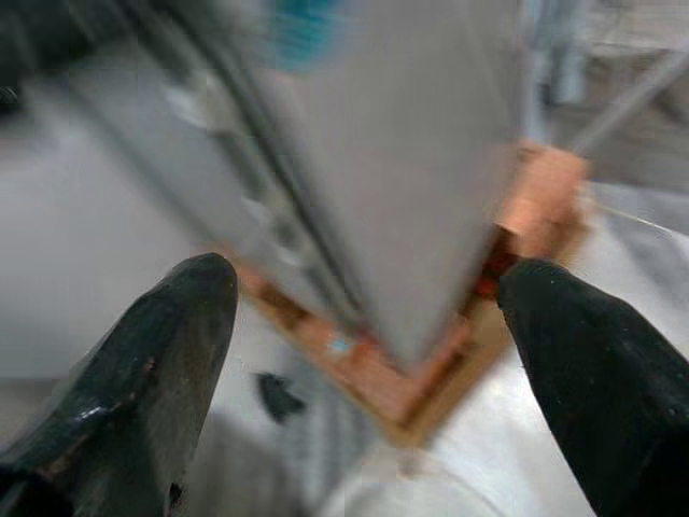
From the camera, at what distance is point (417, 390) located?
743mm

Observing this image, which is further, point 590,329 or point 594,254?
point 594,254

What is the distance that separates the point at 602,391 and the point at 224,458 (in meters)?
0.903

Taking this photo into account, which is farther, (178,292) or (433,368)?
(433,368)

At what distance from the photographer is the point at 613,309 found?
0.228ft

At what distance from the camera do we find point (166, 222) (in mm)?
884

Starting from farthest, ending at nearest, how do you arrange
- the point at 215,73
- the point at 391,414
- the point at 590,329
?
the point at 391,414, the point at 215,73, the point at 590,329

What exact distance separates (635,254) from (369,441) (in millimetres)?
621

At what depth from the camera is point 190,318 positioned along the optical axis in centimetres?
7.4

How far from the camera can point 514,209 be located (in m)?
0.754

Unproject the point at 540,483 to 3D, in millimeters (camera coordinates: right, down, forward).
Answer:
(311, 359, 684)

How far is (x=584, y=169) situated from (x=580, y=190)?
112mm

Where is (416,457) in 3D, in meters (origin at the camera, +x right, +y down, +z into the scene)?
(0.126, 0.350, 0.753)

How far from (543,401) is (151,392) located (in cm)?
7.2

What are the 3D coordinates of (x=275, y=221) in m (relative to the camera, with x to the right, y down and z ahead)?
(-0.066, -0.032, 0.421)

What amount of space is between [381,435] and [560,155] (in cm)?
60.1

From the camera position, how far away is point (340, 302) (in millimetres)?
541

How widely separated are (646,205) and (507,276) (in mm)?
977

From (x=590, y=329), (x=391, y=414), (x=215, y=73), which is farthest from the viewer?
(x=391, y=414)

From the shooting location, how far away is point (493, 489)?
696mm

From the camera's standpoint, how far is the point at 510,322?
0.333ft

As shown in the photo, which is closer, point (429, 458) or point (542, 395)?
point (542, 395)

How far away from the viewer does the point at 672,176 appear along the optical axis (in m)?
0.904
